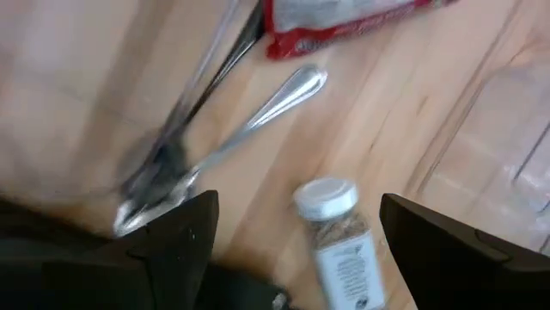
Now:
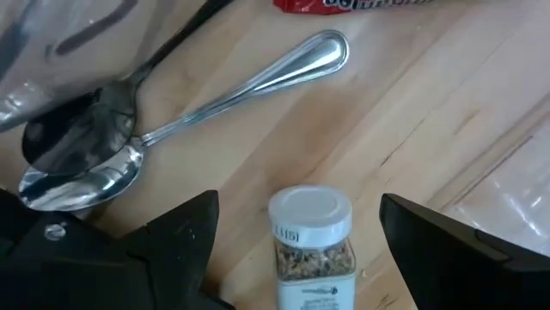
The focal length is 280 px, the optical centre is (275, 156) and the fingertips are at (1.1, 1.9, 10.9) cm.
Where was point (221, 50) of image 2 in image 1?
[234, 97]
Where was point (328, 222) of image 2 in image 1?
[340, 194]
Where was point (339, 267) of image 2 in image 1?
[355, 230]
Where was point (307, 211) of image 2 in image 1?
[322, 192]
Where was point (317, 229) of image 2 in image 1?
[333, 201]
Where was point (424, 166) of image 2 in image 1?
[403, 143]
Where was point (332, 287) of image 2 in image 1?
[354, 247]
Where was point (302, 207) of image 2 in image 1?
[318, 191]
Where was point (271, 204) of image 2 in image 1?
[295, 197]
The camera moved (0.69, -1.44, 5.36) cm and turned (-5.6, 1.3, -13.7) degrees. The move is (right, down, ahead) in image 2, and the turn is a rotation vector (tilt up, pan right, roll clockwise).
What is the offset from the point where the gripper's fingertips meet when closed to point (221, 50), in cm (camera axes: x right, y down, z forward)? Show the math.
In image 1: (234, 97)
Lens distortion: small
Without the rotation = (234, 97) rotated by (5.6, -1.3, 13.7) degrees = (245, 59)
Shift in x = 245 − 221 = 24 px
Pixels from centre = 245 − 275 = -30 px
Depth = (focal length × move right − pixels from centre × move ahead) ÷ shift = (280 × 0.69 − (-30) × 5.36) ÷ 24 = (193.2 − (-160.8)) ÷ 24 = 354 ÷ 24 = 14.8 cm
Right of the camera = (x − centre x) × depth ÷ focal length = (221 − 275) × 14.8 ÷ 280 = -2.9 cm
Down from the camera = (y − centre y) × depth ÷ focal length = (50 − 156) × 14.8 ÷ 280 = -5.6 cm
Offset = (right, down, depth) − fingertips = (-2.9, -5.6, 14.8) − (1.1, 1.9, 10.9) = (-4.0, -7.5, 3.9) cm
Would closing now pinch that exact spot? no
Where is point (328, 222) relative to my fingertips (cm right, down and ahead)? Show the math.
In image 1: (340, 194)
Lens distortion: small
Without the rotation = (340, 194) rotated by (5.6, -1.3, 13.7) degrees = (325, 180)
Shift in y = 180 − 222 = -42 px
Pixels from centre = 180 − 156 = 24 px
Depth = (focal length × move down − pixels from centre × move ahead) ÷ shift = (280 × (-1.44) − 24 × 5.36) ÷ (-42) = (-403.2 − 128.64) ÷ (-42) = -531.84 ÷ (-42) = 12.7 cm
Right of the camera = (x − centre x) × depth ÷ focal length = (328 − 275) × 12.7 ÷ 280 = 2.4 cm
Down from the camera = (y − centre y) × depth ÷ focal length = (222 − 156) × 12.7 ÷ 280 = 3.0 cm
Offset = (right, down, depth) − fingertips = (2.4, 3.0, 12.7) − (1.1, 1.9, 10.9) = (1.3, 1.1, 1.8) cm
Would closing now pinch that exact spot? maybe
